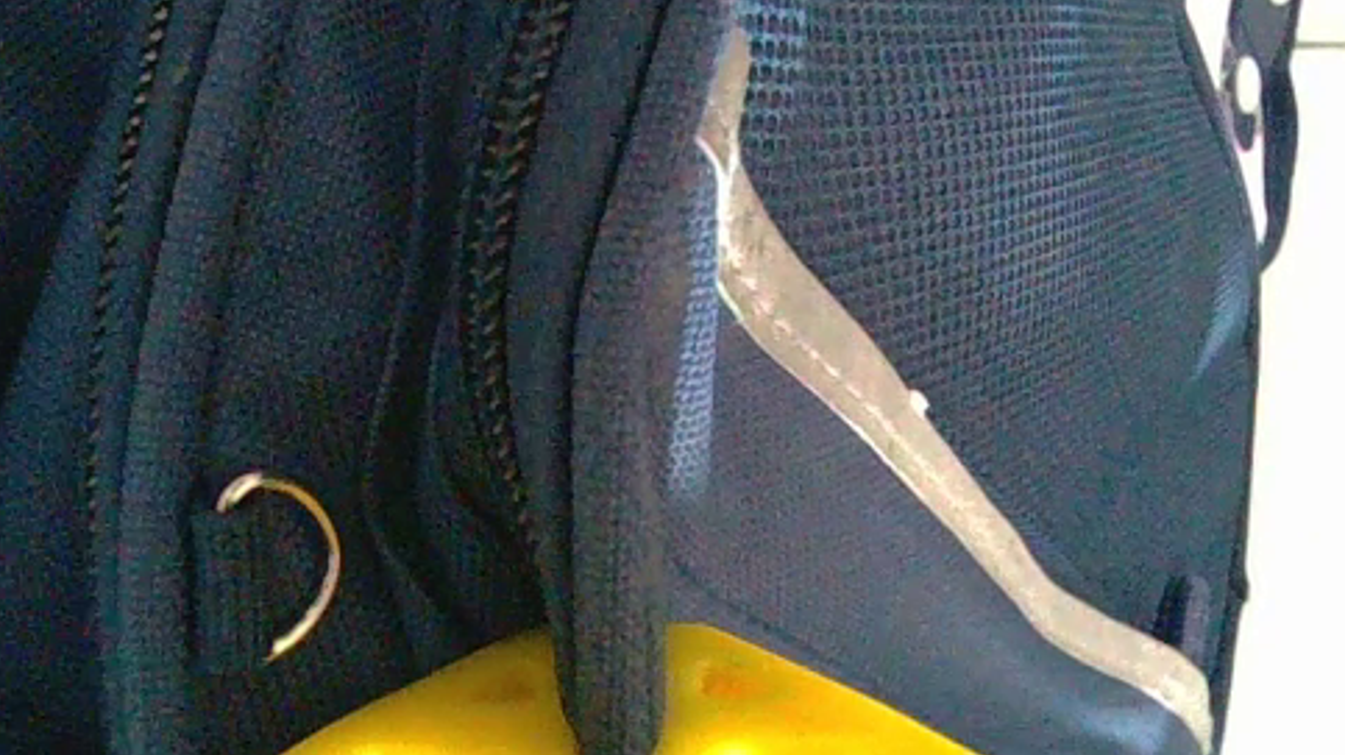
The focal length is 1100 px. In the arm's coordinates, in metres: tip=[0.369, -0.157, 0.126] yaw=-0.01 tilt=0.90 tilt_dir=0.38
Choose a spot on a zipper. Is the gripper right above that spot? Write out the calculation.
Zipper: at (541, 65)
Going straight down, the gripper lands at: (360, 568)
Gap right in the image: about -0.009 m (measured parallel to the ground, though from here the point appears right of the landing spot)
Gap up in the image: about 0.052 m
Image right, in the arm's axes = (cos(yaw), sin(yaw)) = (cos(-0.01), sin(-0.01)) = (1.000, -0.010)
Image up, in the arm's axes = (-sin(yaw), cos(yaw)) = (0.010, 1.000)
Move = gap right * image right + gap up * image up = -0.009 * (1.000, -0.010) + 0.052 * (0.010, 1.000) = (-0.008, 0.052) m
New position = tip + move = (0.369, -0.157) + (-0.008, 0.052) = (0.361, -0.105) m
Distance to move = sqrt((-0.008)^2 + 0.052^2) = 0.053 m
Lined up (within 0.02 m)? 0.053 >= 0.02, so no
